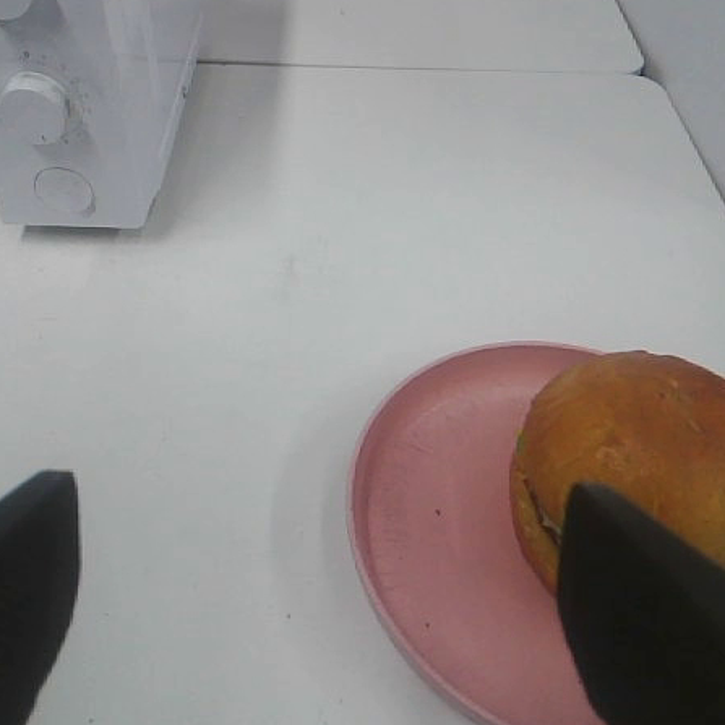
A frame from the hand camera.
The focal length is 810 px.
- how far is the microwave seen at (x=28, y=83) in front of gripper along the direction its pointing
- 36.0 cm.
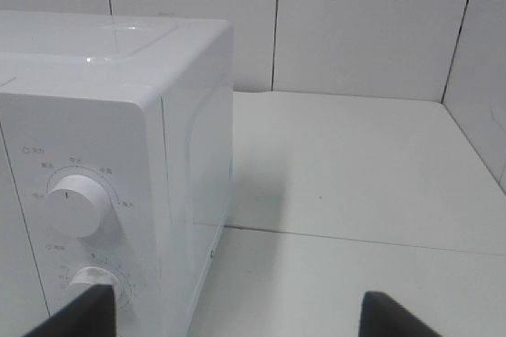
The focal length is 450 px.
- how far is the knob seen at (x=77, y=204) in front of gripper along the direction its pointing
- 16.0 cm.
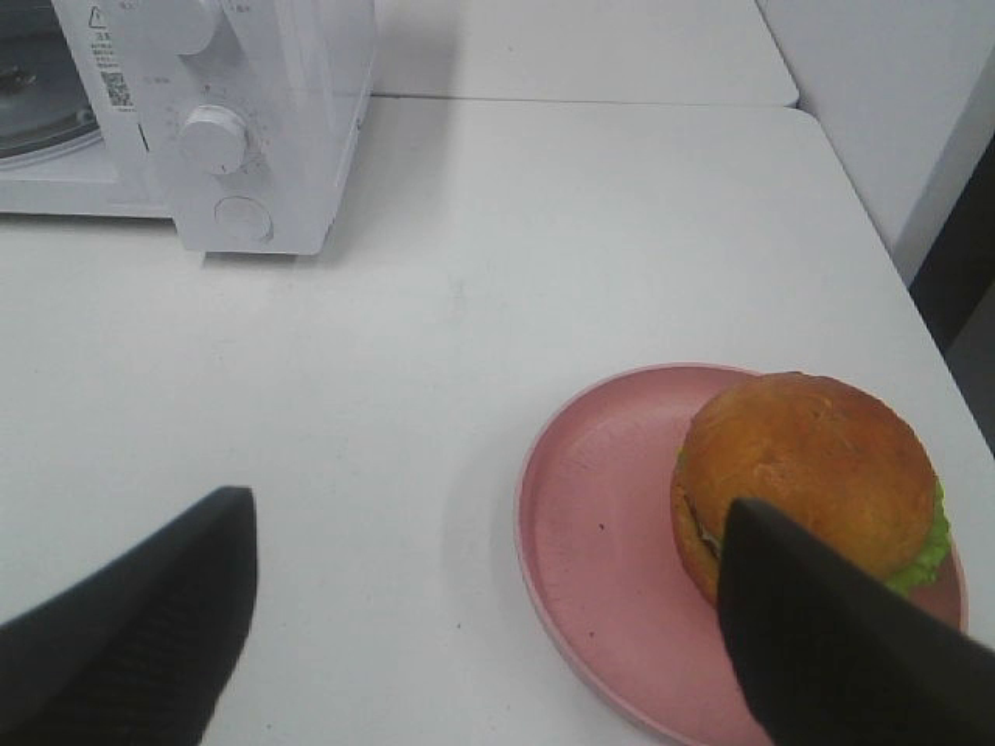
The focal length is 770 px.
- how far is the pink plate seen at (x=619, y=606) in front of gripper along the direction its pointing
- 19.2 cm.
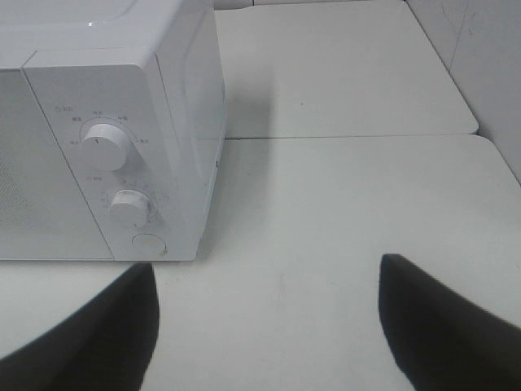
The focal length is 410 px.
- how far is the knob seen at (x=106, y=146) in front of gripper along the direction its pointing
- 21.9 cm.
